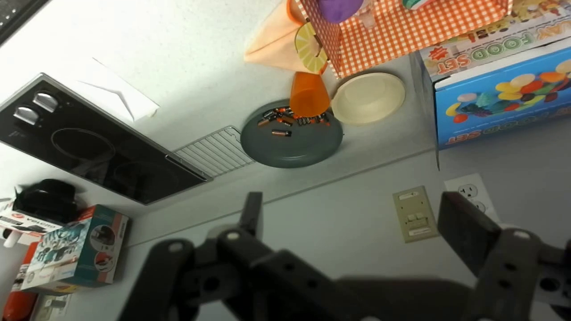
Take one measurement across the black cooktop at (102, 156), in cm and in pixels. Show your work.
True size ≈ 49.7 cm
Edge pixels: (9, 99), (167, 196)
Size in the image = √((167 − 9)² + (196 − 99)²) = 185 px
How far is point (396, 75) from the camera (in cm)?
68.7
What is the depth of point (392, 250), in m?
0.697
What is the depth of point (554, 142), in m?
0.629
